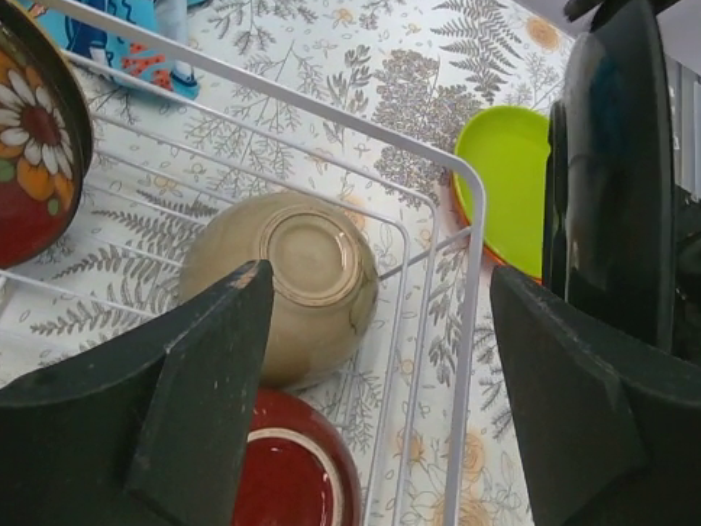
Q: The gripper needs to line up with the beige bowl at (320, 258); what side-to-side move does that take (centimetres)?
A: Left by 3.2 cm.
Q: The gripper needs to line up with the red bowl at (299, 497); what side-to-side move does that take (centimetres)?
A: Left by 3.4 cm.
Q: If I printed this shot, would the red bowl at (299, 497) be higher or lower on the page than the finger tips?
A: Lower.
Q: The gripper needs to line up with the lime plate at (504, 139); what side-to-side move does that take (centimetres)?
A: Right by 9.9 cm.
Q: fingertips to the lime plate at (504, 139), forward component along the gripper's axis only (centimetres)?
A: 26.5 cm.
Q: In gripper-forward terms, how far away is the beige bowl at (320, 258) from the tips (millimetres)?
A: 82 mm.
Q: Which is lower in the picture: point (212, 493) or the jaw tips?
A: Point (212, 493).
